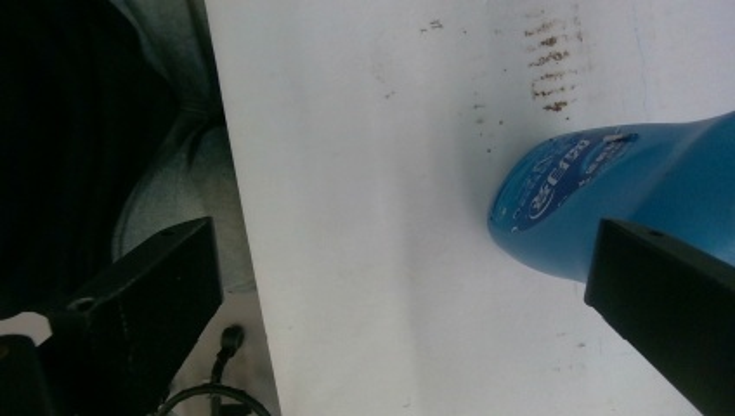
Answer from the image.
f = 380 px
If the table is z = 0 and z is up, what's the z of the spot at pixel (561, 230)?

3.8 inches.

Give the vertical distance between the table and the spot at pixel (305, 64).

0.0 inches.

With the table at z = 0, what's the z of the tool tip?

6.7 inches.

